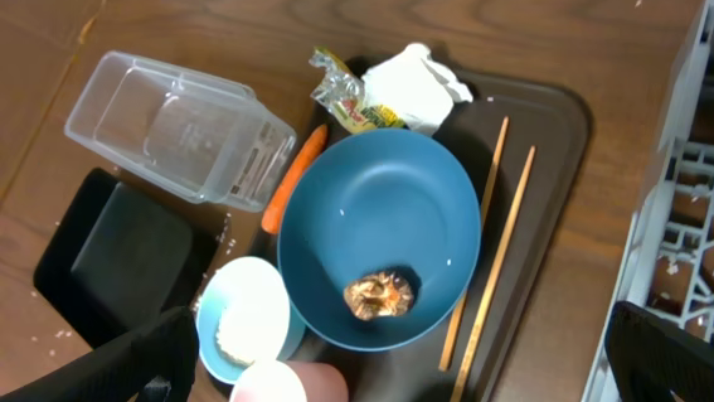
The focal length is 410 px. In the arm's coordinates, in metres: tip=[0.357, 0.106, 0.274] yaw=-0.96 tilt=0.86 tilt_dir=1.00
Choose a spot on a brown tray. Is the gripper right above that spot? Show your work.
Brown tray: at (398, 384)
Going straight down, the gripper lands at: (535, 336)
Offset right in the image ≈ -0.122 m
Offset up in the image ≈ -0.042 m
Image right, in the arm's axes = (cos(yaw), sin(yaw)) = (cos(-0.96), sin(-0.96)) = (0.574, -0.819)
Image up, in the arm's axes = (-sin(yaw), cos(yaw)) = (0.819, 0.574)
Move = offset right × image right + offset up × image up = -0.122 × (0.574, -0.819) + (-0.042) × (0.819, 0.574) = (-0.104, 0.076) m
Target = tip + move = (0.357, 0.106) + (-0.104, 0.076) = (0.253, 0.182) m
Length of the move = √((-0.104)² + 0.076²) = 0.129 m
Lined up (within 0.02 m)? 0.129 ≥ 0.02, so no
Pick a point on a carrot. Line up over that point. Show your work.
Carrot: at (270, 223)
Going straight down, the gripper lands at: (535, 336)
Offset right in the image ≈ -0.265 m
Offset up in the image ≈ 0.115 m
Image right, in the arm's axes = (cos(yaw), sin(yaw)) = (cos(-0.96), sin(-0.96)) = (0.574, -0.819)
Image up, in the arm's axes = (-sin(yaw), cos(yaw)) = (0.819, 0.574)
Move = offset right × image right + offset up × image up = -0.265 × (0.574, -0.819) + 0.115 × (0.819, 0.574) = (-0.058, 0.283) m
Target = tip + move = (0.357, 0.106) + (-0.058, 0.283) = (0.299, 0.389) m
Length of the move = √((-0.058)² + 0.283²) = 0.289 m
Already lined up (within 0.02 m)? 0.289 ≥ 0.02, so no
